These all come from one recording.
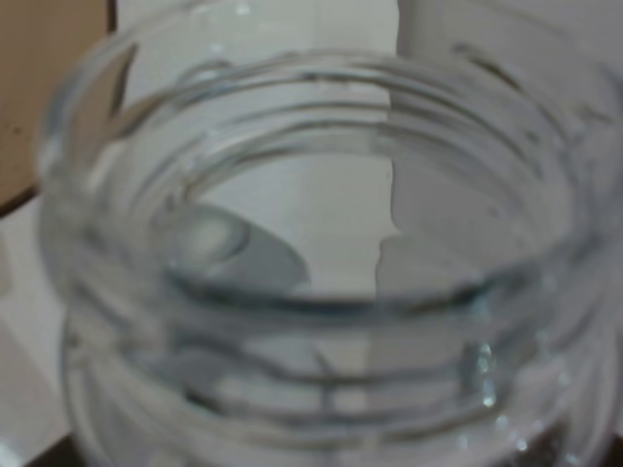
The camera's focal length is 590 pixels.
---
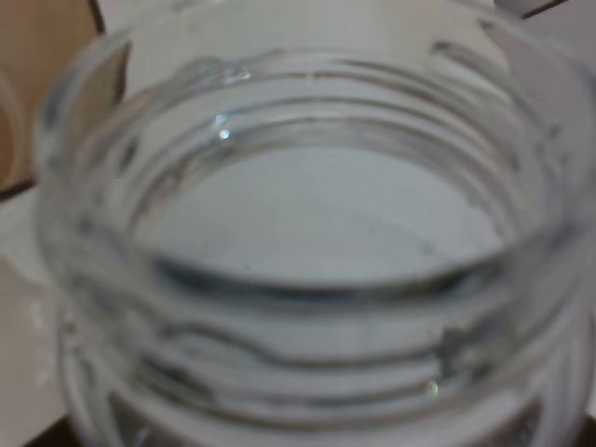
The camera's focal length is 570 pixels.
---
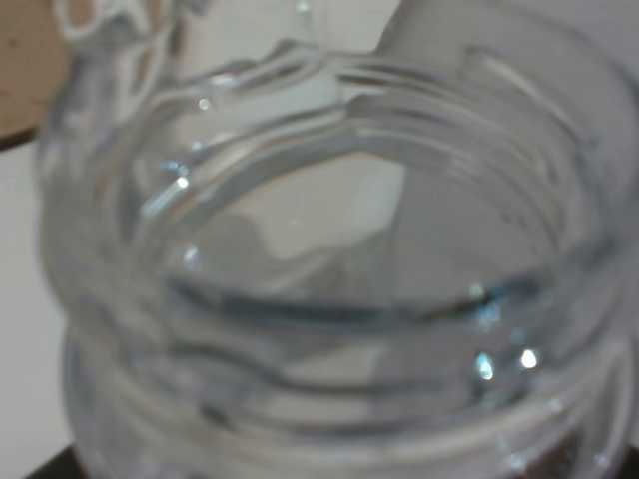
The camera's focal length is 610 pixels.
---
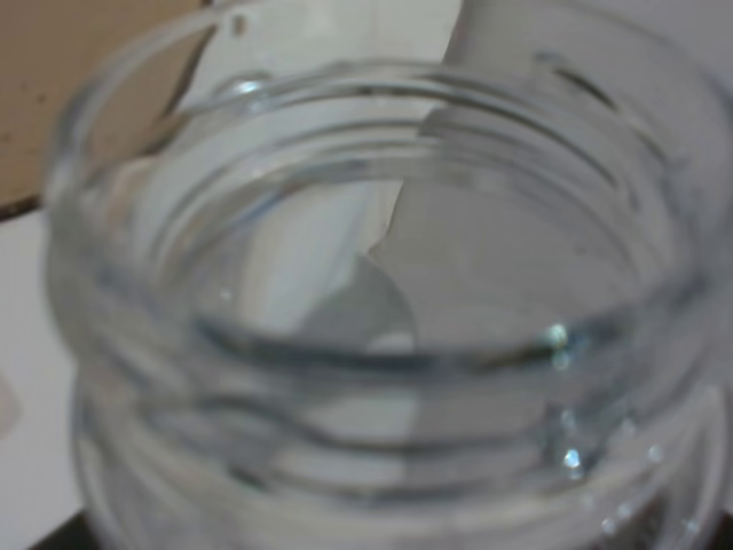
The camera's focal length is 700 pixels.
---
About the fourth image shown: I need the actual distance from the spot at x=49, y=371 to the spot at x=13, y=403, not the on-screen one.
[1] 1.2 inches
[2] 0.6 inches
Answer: [2] 0.6 inches
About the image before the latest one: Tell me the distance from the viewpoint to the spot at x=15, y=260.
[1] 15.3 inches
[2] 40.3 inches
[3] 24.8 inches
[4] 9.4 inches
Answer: [4] 9.4 inches
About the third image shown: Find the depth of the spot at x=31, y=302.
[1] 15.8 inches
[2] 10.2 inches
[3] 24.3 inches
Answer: [2] 10.2 inches
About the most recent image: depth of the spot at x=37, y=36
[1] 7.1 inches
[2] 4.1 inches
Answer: [1] 7.1 inches
